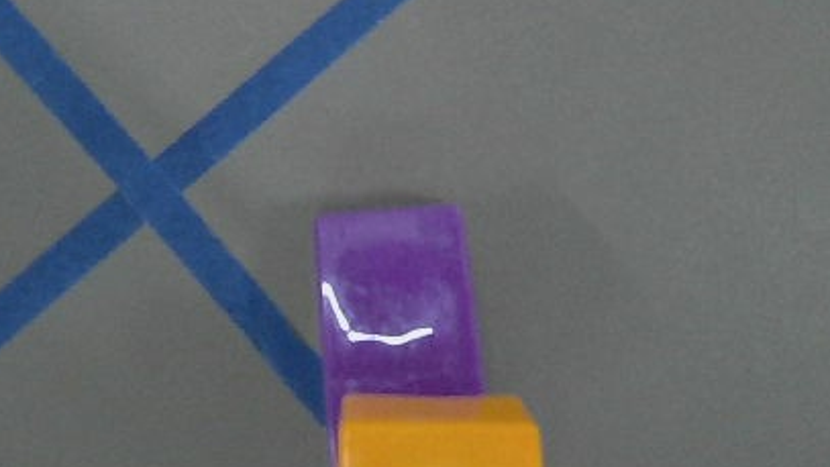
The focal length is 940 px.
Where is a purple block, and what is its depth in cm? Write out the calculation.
Pixel: (396, 304)
Opposite edges: (320, 331), (474, 318)
Span in pixels = sqrt((474 - 320)^2 + (331 - 318)^2) = 155 px
True span: about 3.1 cm
Distance from the camera = focal length * true span / span in pixels = 940 * 3.1 / 155 = 18.8 cm
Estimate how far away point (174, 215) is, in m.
0.214
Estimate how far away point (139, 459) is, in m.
0.214
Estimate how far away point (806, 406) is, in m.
0.214
